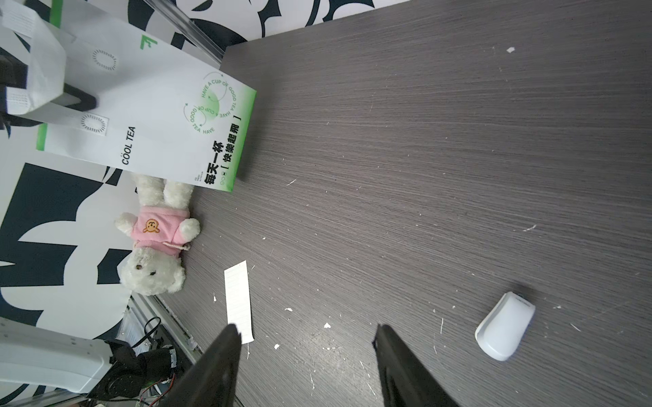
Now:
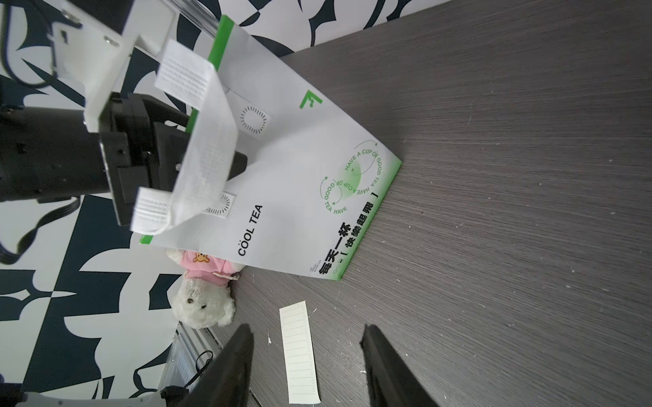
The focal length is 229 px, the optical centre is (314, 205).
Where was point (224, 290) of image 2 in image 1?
[174, 260]
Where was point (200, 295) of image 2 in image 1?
[149, 262]
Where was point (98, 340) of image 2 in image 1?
[39, 312]
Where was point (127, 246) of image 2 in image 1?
[72, 219]
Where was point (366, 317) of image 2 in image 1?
[291, 266]
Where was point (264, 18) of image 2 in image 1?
[216, 6]
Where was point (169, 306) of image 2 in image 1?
[119, 279]
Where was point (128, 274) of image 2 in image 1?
[74, 247]
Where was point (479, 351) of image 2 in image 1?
[363, 277]
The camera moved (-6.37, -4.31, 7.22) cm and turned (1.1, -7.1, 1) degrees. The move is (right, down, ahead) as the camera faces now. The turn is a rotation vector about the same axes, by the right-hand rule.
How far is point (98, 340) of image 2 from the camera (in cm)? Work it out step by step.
In image 1: (39, 312)
Lens distortion: small, but non-square pixels can throw off triangulation
Depth by eye ≈ 57.2 cm
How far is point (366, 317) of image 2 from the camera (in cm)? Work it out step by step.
In image 1: (291, 266)
Lens distortion: small, but non-square pixels can throw off triangulation
Depth by eye ≈ 33.0 cm
